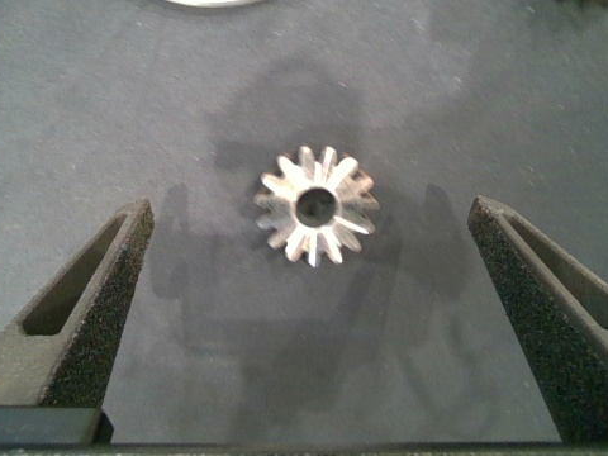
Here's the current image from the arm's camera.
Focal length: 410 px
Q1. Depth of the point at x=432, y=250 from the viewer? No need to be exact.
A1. About 7 inches

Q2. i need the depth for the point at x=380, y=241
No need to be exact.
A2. About 7 inches

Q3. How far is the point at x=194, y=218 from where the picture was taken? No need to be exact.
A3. About 7 inches

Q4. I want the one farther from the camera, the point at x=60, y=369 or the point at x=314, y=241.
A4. The point at x=314, y=241

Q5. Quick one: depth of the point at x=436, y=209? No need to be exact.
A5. About 7 inches

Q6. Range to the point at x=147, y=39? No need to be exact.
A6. About 6 inches

